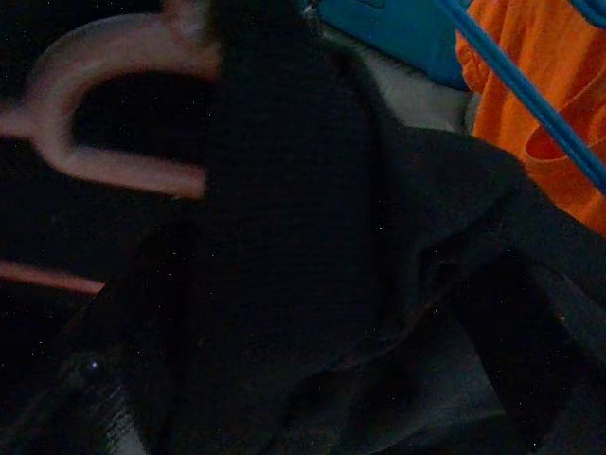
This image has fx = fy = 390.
Between the spot at pixel 56,158 and the spot at pixel 306,196, the more distant from the lens is the spot at pixel 56,158.
Seen from the camera, of the spot at pixel 107,201 and the spot at pixel 241,333 the further one is the spot at pixel 107,201.
As the crow flies, the spot at pixel 241,333 to the spot at pixel 56,158 is 5.8 centimetres.
Looking at the spot at pixel 284,31 and the spot at pixel 431,389, what sits nearer the lens is the spot at pixel 284,31.
From the spot at pixel 87,290 to the spot at pixel 107,201 it is 3.9 centimetres.
The distance from the camera to the spot at pixel 87,290 is 12.0 centimetres.
